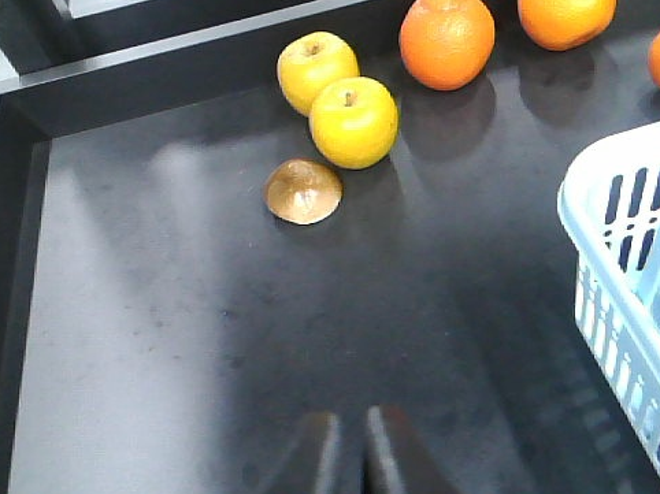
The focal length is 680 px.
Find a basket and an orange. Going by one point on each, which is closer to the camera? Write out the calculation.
Basket: pixel (656, 186), depth ≈ 48.3 cm
Orange: pixel (448, 28), depth ≈ 63.3 cm
Comparison: 48.3 < 63.3
Closer: basket
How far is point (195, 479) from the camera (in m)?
0.488
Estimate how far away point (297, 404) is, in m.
0.511
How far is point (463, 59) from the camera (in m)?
0.647
